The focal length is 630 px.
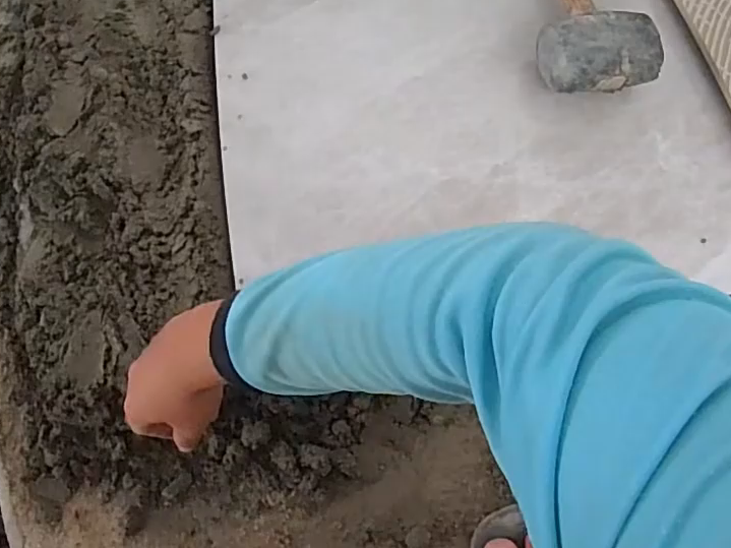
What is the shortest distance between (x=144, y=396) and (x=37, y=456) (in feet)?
0.702

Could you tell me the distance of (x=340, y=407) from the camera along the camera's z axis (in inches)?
21.06

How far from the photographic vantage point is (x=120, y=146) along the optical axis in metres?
0.548

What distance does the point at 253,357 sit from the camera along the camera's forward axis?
347 mm

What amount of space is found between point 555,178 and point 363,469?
0.309m

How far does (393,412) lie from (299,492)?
113 millimetres

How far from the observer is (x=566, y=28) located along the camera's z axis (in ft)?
1.575

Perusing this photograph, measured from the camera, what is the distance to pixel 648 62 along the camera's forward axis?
1.584 feet

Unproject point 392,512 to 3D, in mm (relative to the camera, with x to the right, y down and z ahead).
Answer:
(21, 212, 531)

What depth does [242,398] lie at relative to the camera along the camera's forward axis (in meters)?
0.538

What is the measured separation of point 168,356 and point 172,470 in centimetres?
19.4

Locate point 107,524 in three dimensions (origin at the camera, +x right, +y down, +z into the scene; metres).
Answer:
(-0.257, 0.231, 0.536)

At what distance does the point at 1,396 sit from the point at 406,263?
50.1cm

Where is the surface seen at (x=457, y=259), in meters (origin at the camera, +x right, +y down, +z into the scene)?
(0.039, -0.006, 0.266)

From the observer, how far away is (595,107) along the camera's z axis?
1.781 ft

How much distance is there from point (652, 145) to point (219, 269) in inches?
15.97

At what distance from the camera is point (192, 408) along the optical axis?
0.421 metres

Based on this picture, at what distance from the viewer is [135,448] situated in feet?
1.780
